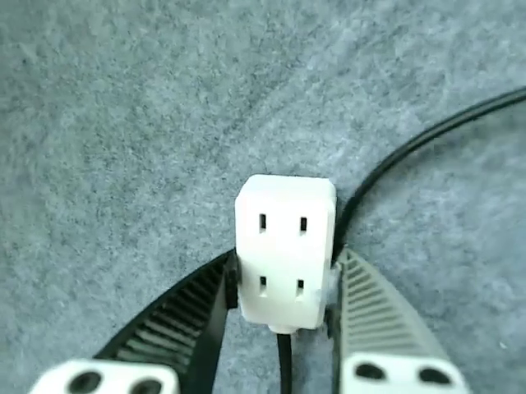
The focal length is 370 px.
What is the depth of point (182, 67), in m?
0.123
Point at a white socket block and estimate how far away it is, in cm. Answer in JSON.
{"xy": [285, 213], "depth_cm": 10.8}
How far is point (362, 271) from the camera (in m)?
0.108
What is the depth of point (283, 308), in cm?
12.1
